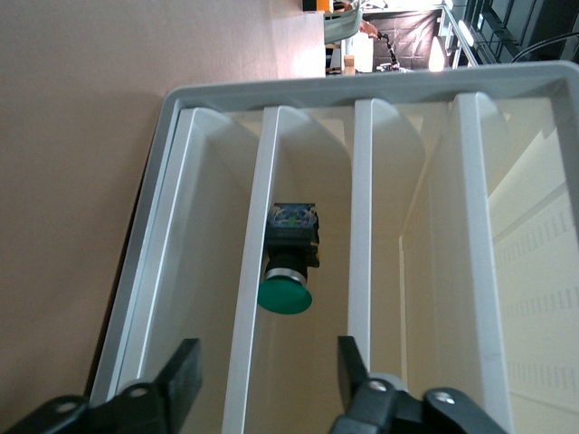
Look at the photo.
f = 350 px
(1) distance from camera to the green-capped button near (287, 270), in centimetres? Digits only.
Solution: 22.1
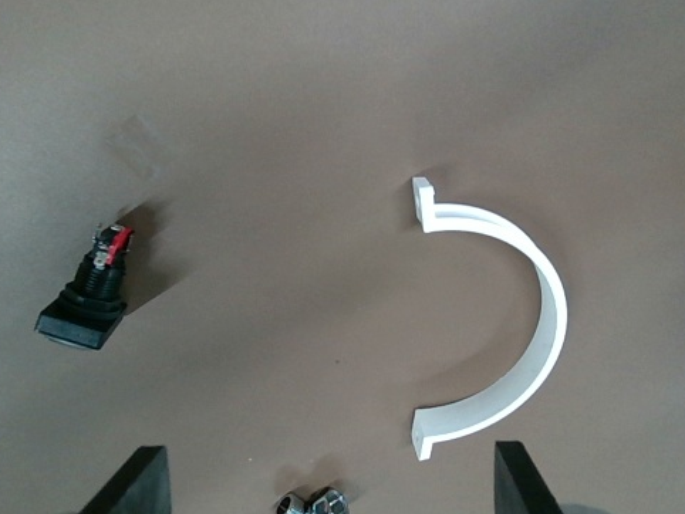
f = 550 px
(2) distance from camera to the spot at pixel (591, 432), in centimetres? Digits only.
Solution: 39.6
